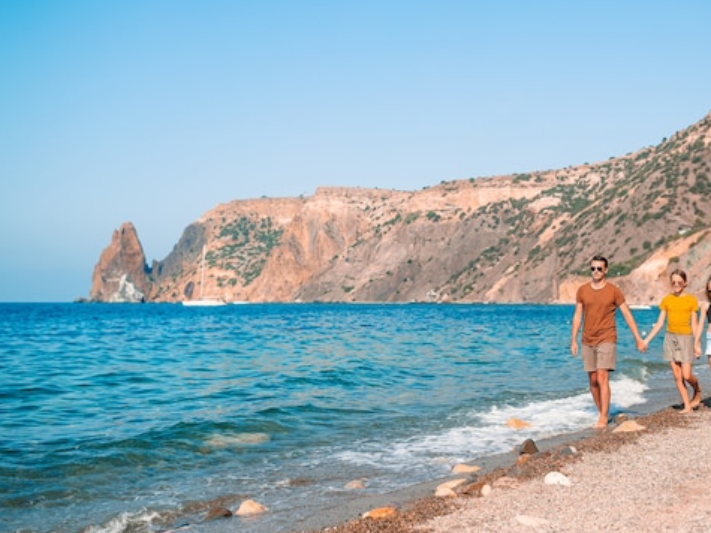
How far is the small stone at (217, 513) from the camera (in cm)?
736.7
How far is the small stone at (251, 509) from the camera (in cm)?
750.8
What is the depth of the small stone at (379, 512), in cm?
643.0
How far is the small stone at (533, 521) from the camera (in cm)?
555.1
